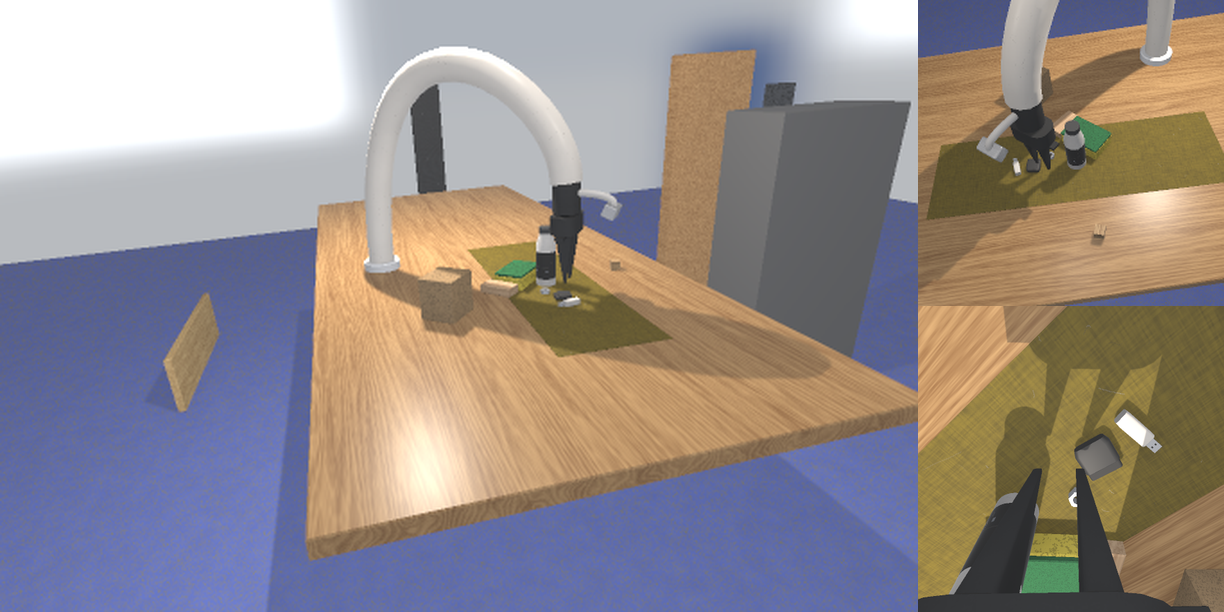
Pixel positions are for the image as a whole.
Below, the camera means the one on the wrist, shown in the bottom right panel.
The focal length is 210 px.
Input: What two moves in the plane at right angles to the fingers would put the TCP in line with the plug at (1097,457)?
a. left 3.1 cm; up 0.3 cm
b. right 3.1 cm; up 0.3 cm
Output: b
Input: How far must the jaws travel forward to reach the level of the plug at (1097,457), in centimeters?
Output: 1.5 cm.
